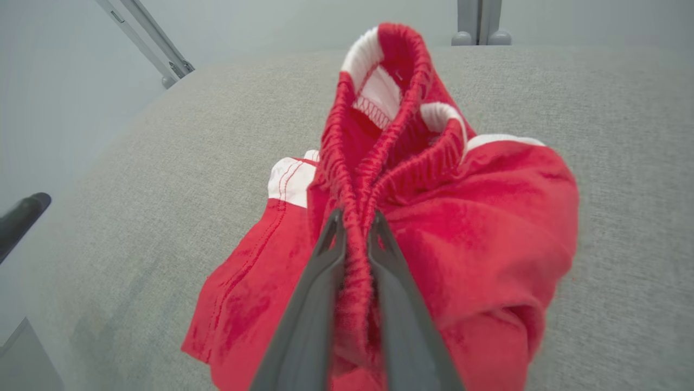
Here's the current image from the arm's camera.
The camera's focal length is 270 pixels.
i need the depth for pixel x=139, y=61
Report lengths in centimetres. 84.7 centimeters
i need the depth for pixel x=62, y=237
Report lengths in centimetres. 33.4 centimeters
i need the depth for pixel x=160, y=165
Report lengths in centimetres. 33.2 centimeters
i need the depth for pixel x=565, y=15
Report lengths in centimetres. 44.1 centimeters
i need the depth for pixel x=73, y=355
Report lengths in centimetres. 23.6 centimeters
